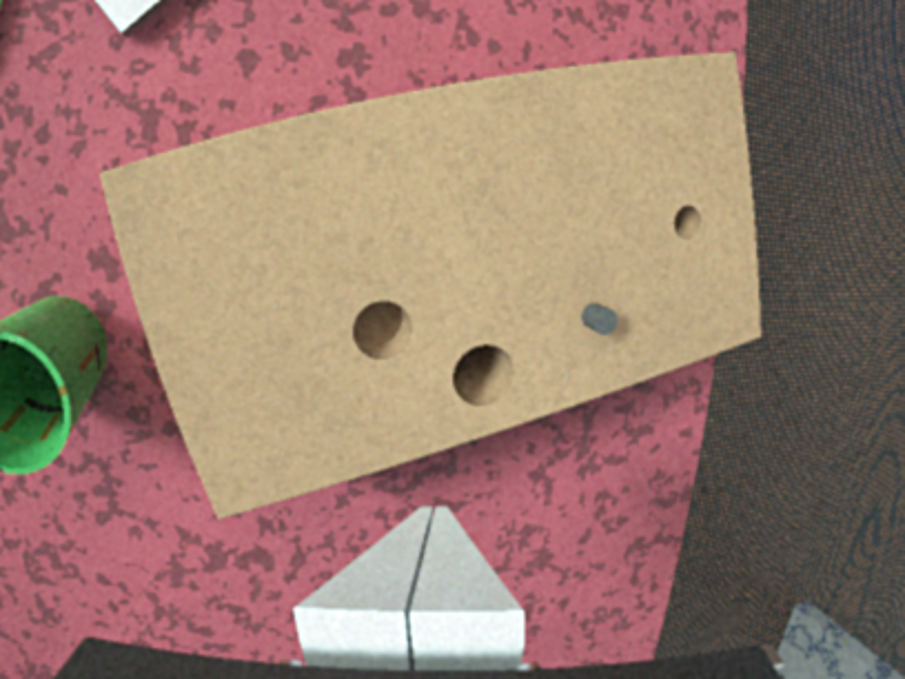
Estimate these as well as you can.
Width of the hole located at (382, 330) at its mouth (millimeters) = 19
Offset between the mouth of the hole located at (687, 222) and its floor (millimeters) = 12
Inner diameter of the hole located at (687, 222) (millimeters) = 13
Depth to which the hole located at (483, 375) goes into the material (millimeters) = 35
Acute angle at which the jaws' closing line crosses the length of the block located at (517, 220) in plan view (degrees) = 11
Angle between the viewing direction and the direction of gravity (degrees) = 23
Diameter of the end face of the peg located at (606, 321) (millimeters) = 9
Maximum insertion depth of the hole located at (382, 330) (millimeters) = 15
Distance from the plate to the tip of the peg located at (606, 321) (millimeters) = 9
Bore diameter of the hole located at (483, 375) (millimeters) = 21
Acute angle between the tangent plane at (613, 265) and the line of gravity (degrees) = 90
